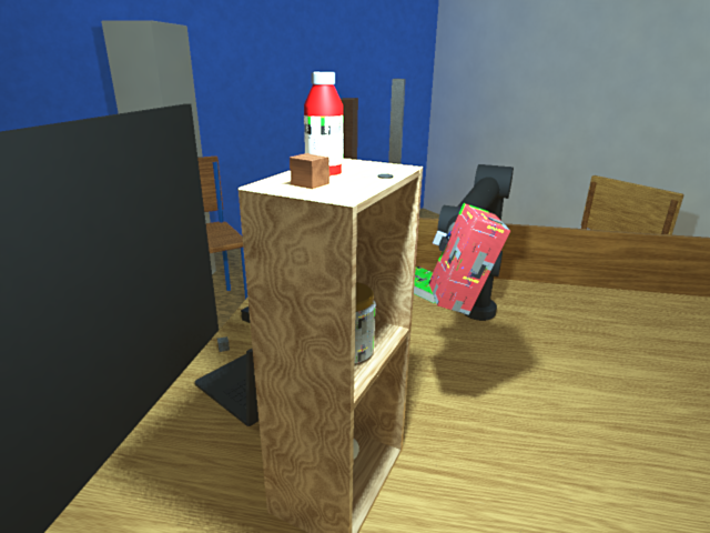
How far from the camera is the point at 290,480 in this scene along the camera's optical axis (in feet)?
2.365

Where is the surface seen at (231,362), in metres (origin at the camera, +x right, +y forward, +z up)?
(-0.308, 1.150, -0.239)

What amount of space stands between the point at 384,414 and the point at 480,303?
60.8 centimetres

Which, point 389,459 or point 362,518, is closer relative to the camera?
point 362,518

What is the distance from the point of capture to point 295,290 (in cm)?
57.5

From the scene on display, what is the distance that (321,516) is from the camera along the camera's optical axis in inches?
28.31

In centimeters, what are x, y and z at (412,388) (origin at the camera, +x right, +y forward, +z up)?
(13.4, 108.7, -28.6)

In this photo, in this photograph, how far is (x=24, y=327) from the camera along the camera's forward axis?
1.022 metres

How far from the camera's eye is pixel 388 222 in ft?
2.409

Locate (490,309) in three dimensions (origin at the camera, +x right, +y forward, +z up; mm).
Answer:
(403, 1371, -127)

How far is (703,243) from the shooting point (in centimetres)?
160.4

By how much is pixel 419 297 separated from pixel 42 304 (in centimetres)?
103.4

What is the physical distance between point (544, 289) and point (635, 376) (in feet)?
1.583

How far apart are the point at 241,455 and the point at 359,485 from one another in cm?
24.1

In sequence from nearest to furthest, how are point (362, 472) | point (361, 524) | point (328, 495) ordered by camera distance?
point (328, 495) < point (361, 524) < point (362, 472)

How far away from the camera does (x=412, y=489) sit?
0.829 m

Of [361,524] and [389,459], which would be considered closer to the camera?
[361,524]

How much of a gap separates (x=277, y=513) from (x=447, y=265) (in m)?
0.513

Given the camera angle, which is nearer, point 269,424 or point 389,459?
point 269,424

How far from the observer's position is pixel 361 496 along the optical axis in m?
0.801

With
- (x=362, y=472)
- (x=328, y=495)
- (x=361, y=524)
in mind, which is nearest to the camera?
(x=328, y=495)

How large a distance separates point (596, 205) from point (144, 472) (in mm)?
2278

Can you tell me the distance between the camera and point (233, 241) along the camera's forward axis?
2.489 meters
